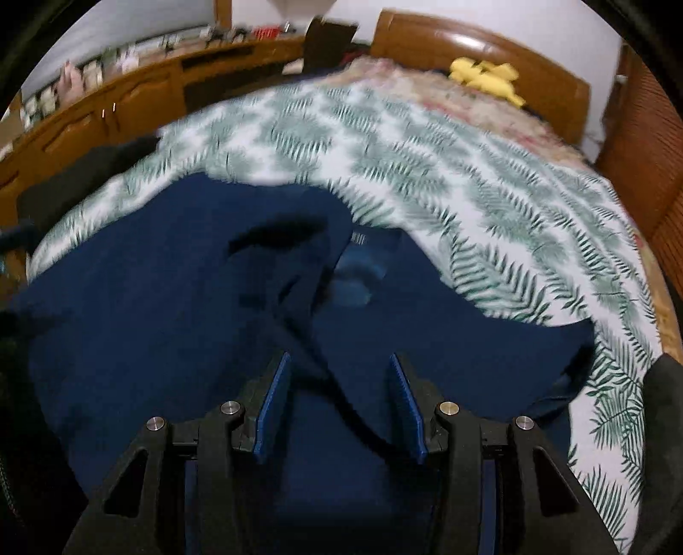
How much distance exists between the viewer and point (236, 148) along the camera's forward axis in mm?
423

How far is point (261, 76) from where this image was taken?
1150 millimetres

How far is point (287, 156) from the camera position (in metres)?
0.405

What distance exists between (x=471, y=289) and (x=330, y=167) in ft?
0.903

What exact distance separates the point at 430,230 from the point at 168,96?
1.210 metres

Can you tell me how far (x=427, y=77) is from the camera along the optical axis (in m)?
1.086

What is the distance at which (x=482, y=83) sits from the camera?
1.007 m

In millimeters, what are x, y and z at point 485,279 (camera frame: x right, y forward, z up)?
(169, 266, 7)

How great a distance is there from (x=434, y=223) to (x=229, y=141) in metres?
0.423

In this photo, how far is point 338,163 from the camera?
0.395 metres

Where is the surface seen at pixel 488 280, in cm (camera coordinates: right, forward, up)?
(17.2, 26.6, 0.6)

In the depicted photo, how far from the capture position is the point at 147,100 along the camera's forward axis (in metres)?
0.671

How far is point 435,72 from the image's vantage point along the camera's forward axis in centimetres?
116.1
